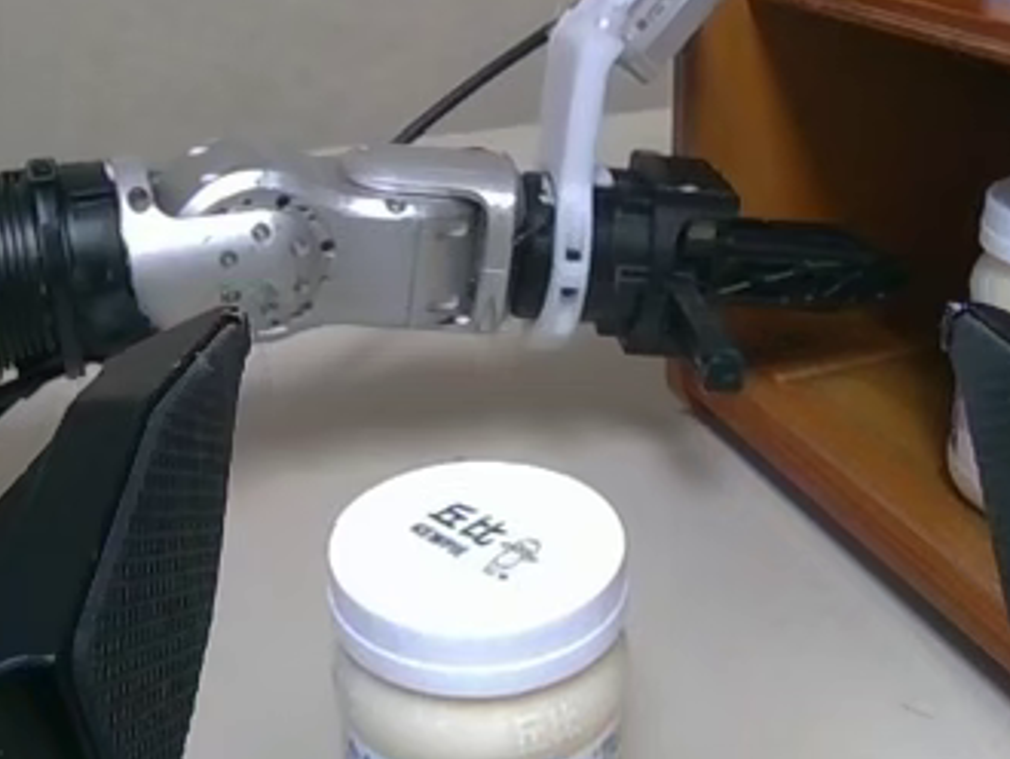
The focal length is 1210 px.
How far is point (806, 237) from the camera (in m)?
0.384
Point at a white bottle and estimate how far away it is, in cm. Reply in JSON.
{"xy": [478, 570], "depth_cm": 22.4}
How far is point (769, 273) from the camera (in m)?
0.378
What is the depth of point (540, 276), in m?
0.363
